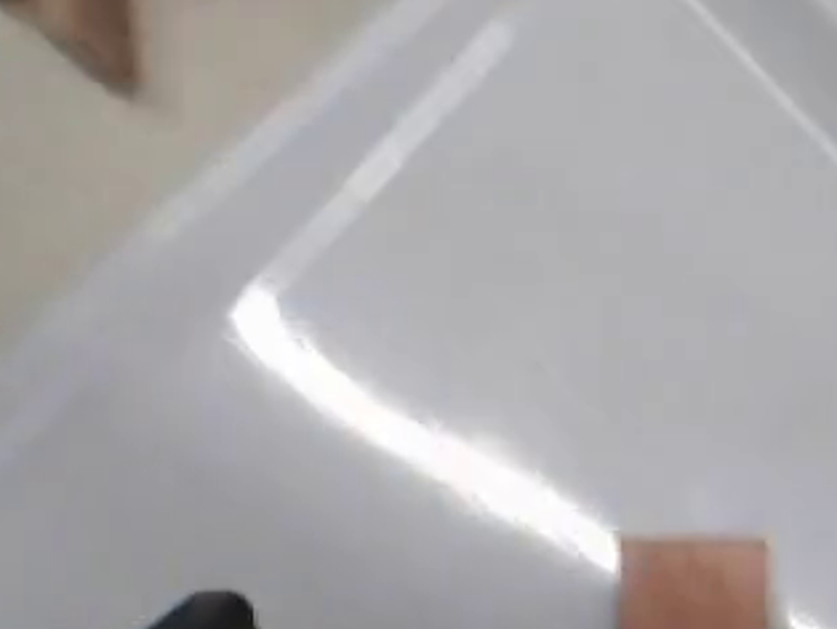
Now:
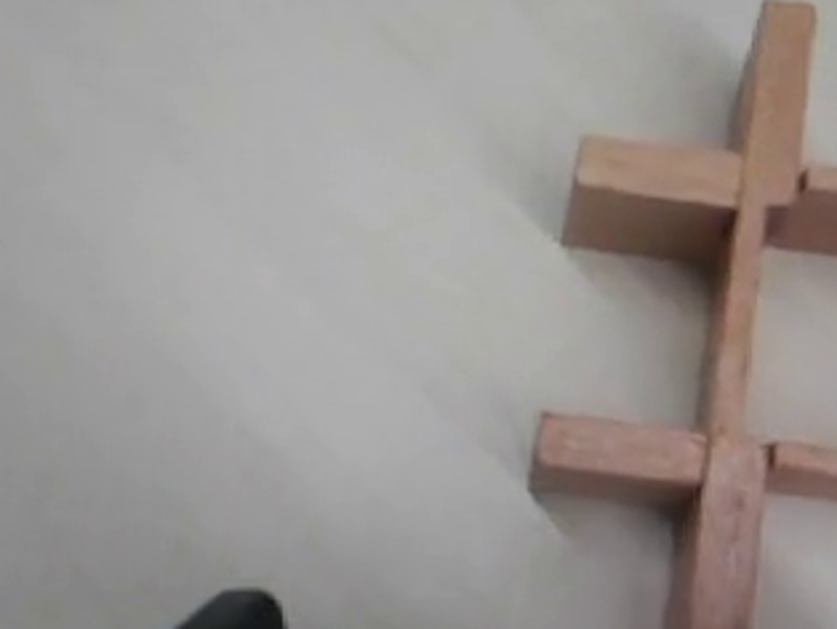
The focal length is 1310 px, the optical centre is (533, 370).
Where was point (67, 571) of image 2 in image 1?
out of view
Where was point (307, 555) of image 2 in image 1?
out of view
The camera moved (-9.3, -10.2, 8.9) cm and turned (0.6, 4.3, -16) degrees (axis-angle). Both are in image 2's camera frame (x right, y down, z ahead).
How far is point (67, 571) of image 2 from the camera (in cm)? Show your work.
Same point in image 1: out of view, so can't triangulate
Estimated depth ≈ 15.0 cm
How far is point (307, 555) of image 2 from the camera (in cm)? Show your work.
Same point in image 1: out of view, so can't triangulate
Estimated depth ≈ 15.2 cm
